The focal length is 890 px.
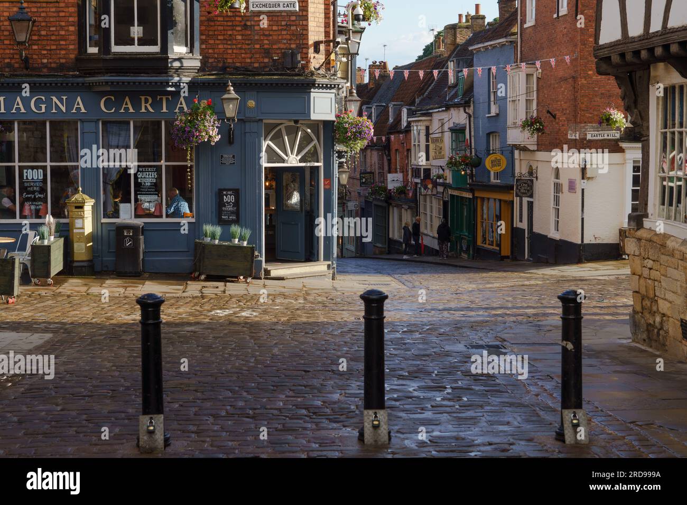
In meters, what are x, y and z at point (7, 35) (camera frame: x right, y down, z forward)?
(-6.53, -4.23, 17.30)

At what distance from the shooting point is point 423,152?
41719mm

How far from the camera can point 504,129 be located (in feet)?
107

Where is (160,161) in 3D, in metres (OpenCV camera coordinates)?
(-3.62, -1.79, 17.58)

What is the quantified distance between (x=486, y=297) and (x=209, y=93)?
671 centimetres

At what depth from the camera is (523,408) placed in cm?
759

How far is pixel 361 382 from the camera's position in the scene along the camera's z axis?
8.58m

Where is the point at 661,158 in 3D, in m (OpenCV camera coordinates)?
(3.86, -1.14, 10.78)

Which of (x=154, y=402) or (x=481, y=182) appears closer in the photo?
(x=154, y=402)

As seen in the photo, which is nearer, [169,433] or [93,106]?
[169,433]

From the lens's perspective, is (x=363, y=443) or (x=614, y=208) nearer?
(x=363, y=443)

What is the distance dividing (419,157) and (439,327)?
99.4 ft

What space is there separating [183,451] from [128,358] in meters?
3.75

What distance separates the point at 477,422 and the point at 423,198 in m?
36.0

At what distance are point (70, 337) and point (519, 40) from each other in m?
23.2

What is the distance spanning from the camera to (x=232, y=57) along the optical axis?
1775 centimetres

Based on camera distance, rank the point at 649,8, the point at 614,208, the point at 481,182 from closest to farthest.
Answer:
the point at 649,8 → the point at 614,208 → the point at 481,182

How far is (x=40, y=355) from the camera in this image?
987 cm

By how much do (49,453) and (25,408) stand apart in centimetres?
152

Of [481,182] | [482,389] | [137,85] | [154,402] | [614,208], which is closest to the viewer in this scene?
[154,402]

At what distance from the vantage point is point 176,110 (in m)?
17.3

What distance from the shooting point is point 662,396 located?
797cm
